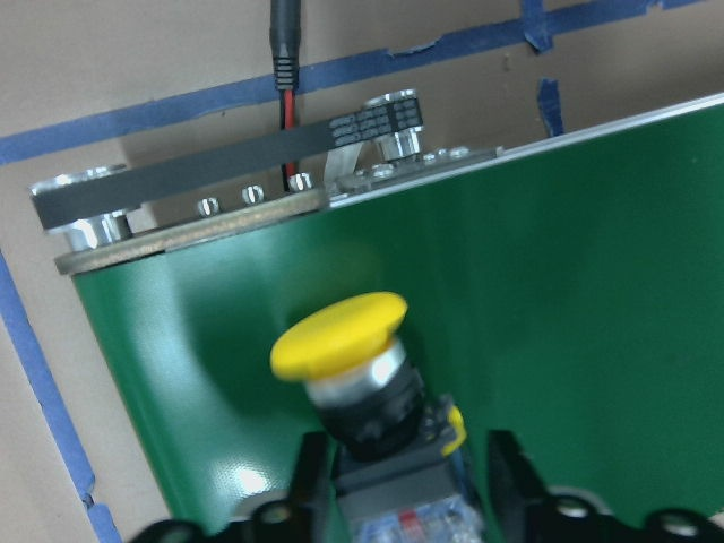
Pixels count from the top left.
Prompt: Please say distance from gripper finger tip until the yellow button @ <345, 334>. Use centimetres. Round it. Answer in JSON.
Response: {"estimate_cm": 5}

